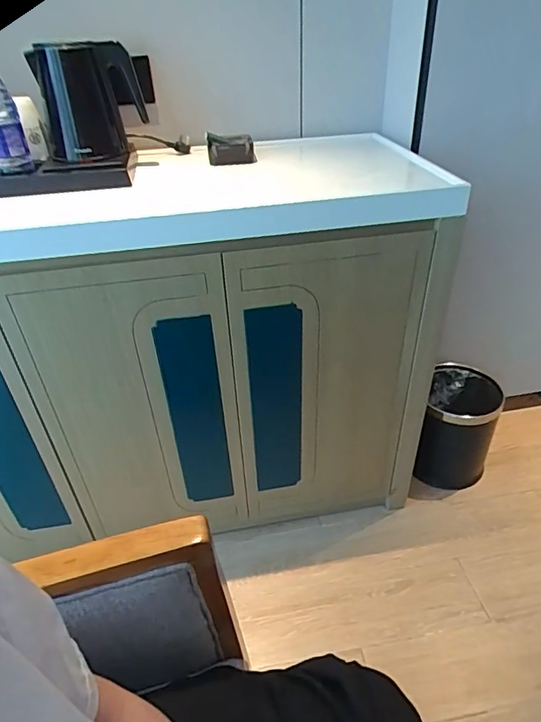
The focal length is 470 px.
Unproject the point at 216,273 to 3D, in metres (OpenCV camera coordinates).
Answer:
(-0.088, -0.142, 0.761)

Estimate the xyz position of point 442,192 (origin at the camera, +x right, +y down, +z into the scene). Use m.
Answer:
(0.275, -0.270, 0.752)

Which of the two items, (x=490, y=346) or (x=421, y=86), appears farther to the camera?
(x=490, y=346)

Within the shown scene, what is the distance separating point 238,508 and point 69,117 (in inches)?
34.76

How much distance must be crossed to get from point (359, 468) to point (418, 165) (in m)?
0.651

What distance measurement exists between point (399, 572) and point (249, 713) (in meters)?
0.719

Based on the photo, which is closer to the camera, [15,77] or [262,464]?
[15,77]

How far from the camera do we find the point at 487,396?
4.330ft

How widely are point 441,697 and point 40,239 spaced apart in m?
1.081

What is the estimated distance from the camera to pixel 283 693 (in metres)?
0.495

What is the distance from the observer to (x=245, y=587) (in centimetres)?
108.8

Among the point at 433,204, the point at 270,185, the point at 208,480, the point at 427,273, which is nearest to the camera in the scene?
the point at 433,204

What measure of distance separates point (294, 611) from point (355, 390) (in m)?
0.512

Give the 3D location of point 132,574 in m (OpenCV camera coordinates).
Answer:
(-0.138, 0.212, 0.467)

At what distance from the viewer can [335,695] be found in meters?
0.489

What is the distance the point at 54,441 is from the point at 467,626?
94.9cm

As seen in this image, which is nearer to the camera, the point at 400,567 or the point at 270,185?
the point at 270,185

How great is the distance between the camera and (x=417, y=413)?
1067 millimetres

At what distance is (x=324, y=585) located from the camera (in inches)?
42.92

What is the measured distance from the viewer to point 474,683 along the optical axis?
920mm

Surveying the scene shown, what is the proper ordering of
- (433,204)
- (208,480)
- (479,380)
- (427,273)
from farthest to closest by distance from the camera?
(479,380) > (208,480) > (427,273) > (433,204)

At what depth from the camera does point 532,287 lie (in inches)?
54.11

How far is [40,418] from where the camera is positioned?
34.96 inches
